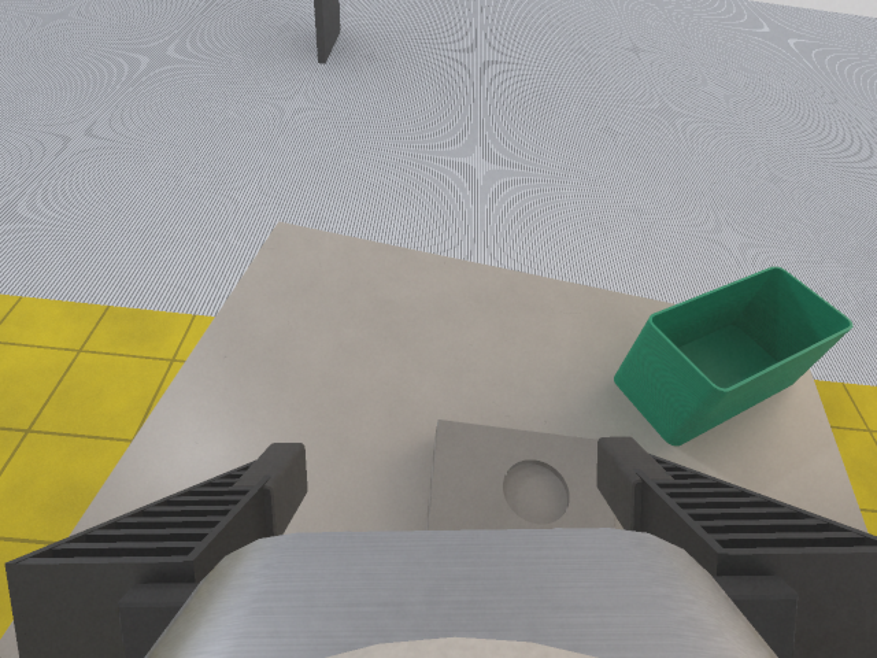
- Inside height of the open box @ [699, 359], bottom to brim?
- Approximately 6 cm
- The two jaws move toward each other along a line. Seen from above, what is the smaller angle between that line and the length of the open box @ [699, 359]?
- Approximately 28 degrees
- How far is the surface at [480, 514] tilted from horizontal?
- Approximately 0 degrees
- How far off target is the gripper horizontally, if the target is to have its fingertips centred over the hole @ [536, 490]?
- Approximately 8 cm
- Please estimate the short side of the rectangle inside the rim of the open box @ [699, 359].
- Approximately 6 cm
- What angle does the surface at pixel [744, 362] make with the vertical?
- Approximately 90 degrees
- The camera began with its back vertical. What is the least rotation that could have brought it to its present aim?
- Approximately 48 degrees
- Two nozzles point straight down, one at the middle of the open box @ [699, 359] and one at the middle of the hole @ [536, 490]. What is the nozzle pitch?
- Approximately 17 cm
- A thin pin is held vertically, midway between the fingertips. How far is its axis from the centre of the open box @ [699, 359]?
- Approximately 25 cm
